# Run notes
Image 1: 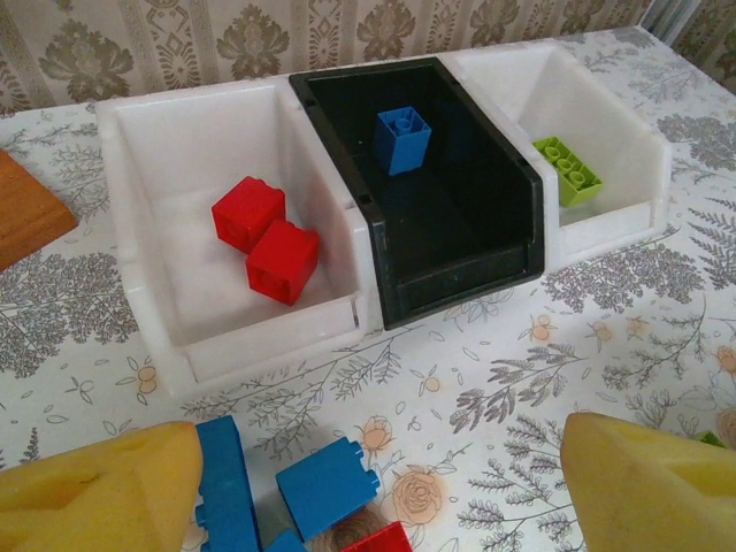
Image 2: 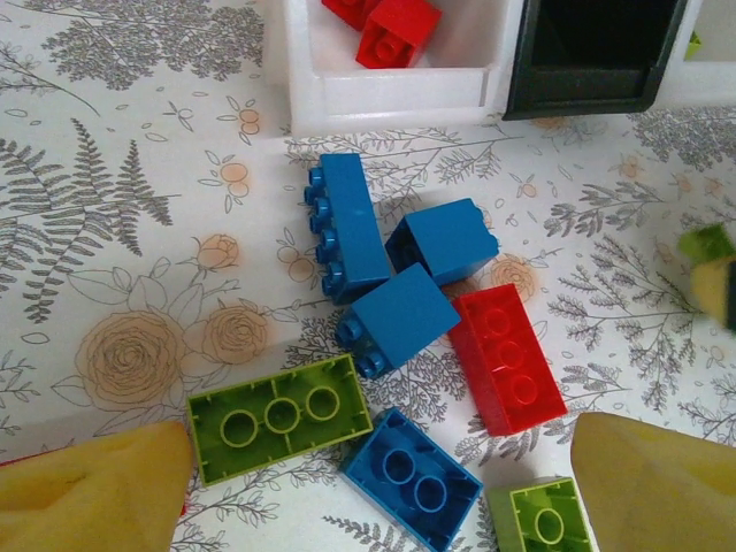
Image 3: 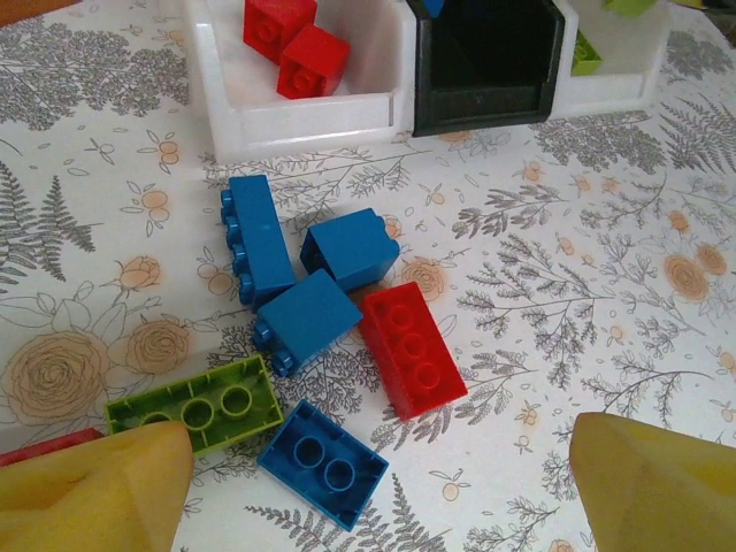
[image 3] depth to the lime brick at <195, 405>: 0.19m
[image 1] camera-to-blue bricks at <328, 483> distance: 0.21m
